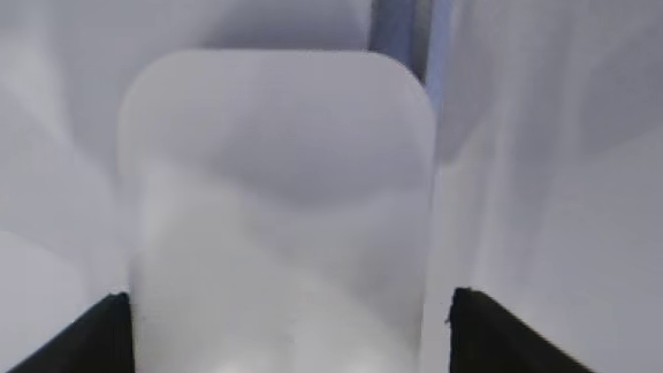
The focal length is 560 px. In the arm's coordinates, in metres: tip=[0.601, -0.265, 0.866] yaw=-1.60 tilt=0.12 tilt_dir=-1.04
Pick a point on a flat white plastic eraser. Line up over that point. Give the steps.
Flat white plastic eraser: at (277, 288)
Going straight down, the gripper lands at: (291, 327)
Offset right in the picture ≈ -0.003 m
Offset up in the picture ≈ 0.011 m
Picture right, in the arm's axes = (cos(yaw), sin(yaw)) = (cos(-1.60), sin(-1.60)) = (-0.029, -1.000)
Picture up, in the arm's axes = (-sin(yaw), cos(yaw)) = (1.000, -0.029)
Move = offset right * picture right + offset up * picture up = -0.003 * (-0.029, -1.000) + 0.011 * (1.000, -0.029) = (0.011, 0.003) m
Target = tip + move = (0.601, -0.265) + (0.011, 0.003) = (0.612, -0.262) m
Length of the move = sqrt(0.011^2 + 0.003^2) = 0.011 m
Lined up to begin with (within 0.02 m)? 0.011 < 0.02, so yes
